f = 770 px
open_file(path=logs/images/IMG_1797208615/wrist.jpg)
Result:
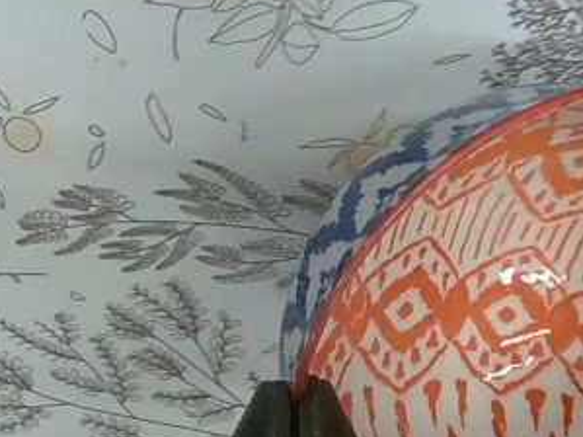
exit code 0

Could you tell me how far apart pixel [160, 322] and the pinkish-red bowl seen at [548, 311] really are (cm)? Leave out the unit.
10.9
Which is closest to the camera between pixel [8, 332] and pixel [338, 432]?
pixel [338, 432]
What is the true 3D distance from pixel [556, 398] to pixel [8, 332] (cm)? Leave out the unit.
15.5
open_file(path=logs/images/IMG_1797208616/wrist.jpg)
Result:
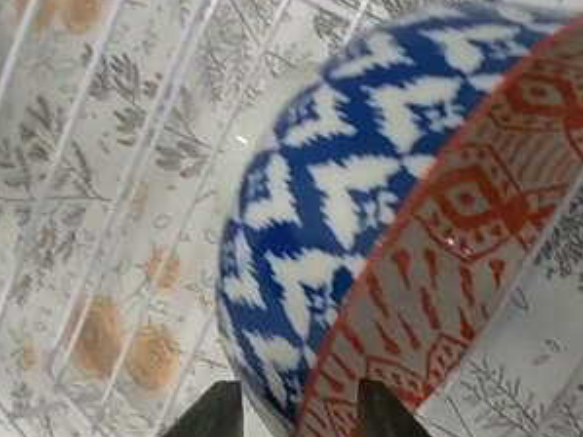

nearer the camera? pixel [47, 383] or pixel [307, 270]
pixel [307, 270]
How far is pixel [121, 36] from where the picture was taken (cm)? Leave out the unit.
36.6
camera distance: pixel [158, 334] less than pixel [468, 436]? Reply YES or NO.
NO.
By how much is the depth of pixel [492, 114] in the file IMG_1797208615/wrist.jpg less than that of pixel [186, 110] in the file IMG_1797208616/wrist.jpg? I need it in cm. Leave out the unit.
18.9
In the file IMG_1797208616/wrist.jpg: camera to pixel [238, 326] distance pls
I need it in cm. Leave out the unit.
14.1
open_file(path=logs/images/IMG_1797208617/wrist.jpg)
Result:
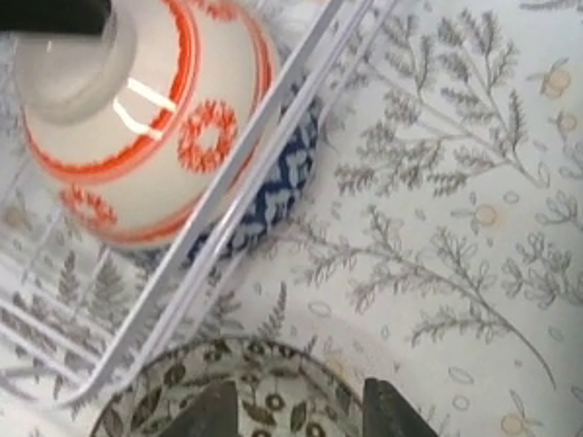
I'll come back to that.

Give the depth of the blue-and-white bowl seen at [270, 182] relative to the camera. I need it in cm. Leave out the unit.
30.2
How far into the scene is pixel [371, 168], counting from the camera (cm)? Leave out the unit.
34.8
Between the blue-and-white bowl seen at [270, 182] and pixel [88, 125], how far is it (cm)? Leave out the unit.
7.1
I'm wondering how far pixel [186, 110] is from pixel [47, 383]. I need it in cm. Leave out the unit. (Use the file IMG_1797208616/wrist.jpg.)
15.2
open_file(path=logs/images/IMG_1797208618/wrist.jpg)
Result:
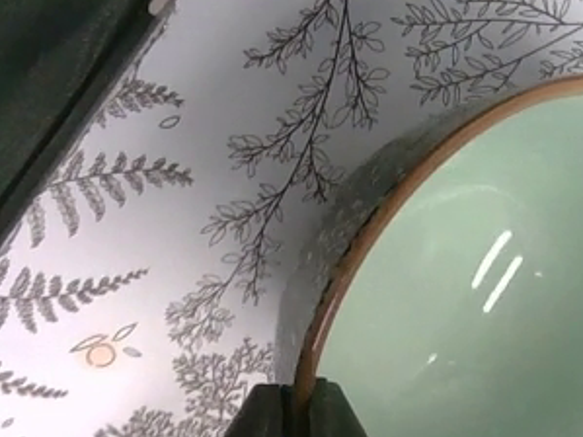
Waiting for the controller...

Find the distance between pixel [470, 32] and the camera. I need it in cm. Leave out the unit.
20.5
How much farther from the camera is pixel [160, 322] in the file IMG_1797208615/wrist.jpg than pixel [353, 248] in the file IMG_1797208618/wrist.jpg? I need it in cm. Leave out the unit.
8.3
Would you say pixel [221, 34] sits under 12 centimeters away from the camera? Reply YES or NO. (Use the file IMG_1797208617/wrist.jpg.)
NO.
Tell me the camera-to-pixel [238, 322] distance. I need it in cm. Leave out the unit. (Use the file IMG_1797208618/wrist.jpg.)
21.8
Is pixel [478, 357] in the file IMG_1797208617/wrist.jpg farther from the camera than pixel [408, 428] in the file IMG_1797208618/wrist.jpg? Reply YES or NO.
YES.
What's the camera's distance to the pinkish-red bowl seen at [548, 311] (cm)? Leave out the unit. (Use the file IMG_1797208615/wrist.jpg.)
19.7
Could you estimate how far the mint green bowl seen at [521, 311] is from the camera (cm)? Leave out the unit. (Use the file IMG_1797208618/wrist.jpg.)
18.7
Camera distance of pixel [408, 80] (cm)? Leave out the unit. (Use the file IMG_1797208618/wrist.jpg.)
20.6
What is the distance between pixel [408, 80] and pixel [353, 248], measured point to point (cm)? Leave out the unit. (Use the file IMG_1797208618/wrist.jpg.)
7.9
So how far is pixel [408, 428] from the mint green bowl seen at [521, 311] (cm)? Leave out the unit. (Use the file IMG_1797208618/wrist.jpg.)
4.1
